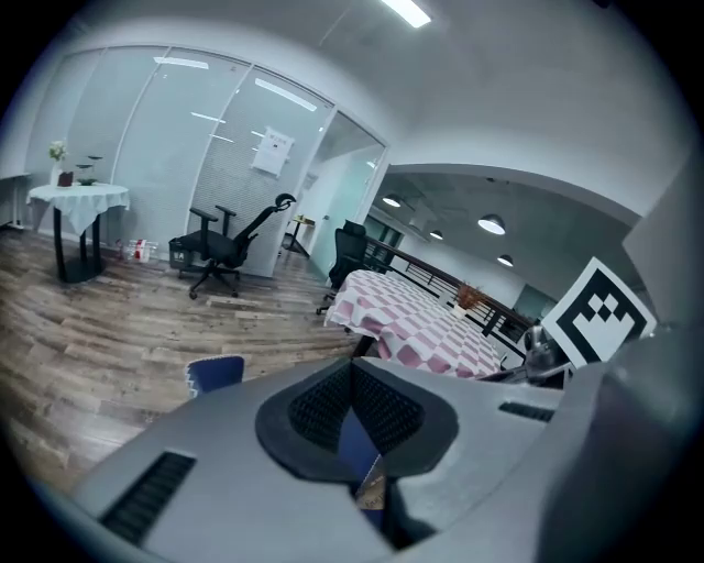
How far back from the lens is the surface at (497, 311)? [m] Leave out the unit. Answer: 1.08
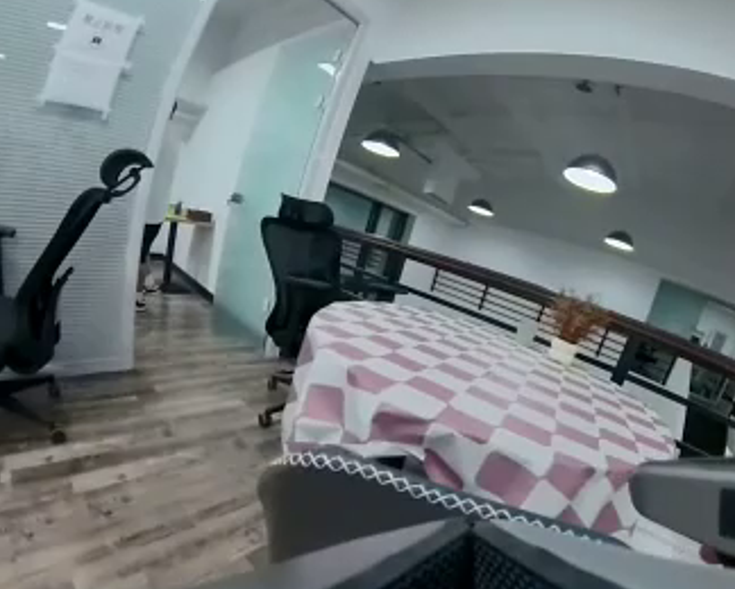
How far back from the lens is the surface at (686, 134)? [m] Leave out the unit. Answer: 2.89
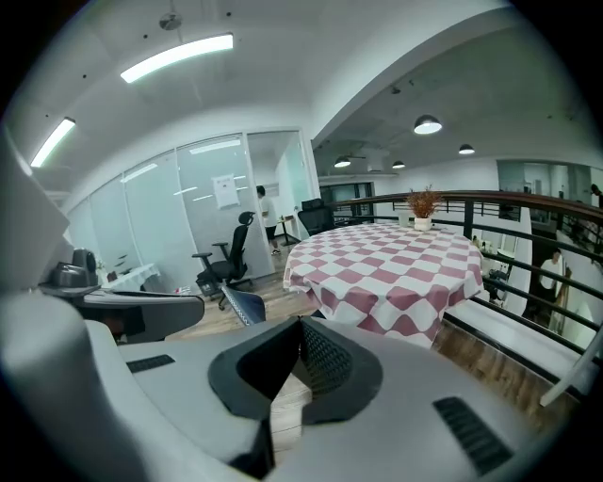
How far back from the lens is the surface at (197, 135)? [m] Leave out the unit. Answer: 1.58
